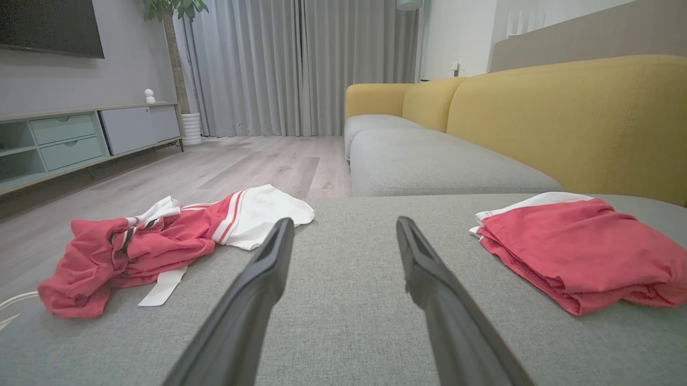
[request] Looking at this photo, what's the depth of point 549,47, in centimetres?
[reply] 120.9 centimetres, roughly.
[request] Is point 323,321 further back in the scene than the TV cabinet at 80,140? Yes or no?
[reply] No
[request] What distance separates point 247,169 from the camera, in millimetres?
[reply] Maybe 2084 millimetres.
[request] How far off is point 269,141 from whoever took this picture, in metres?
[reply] It's about 3.328 metres away.
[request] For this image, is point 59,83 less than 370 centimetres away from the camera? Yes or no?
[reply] Yes
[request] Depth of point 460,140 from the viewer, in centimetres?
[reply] The camera is 122.1 centimetres from point 460,140.
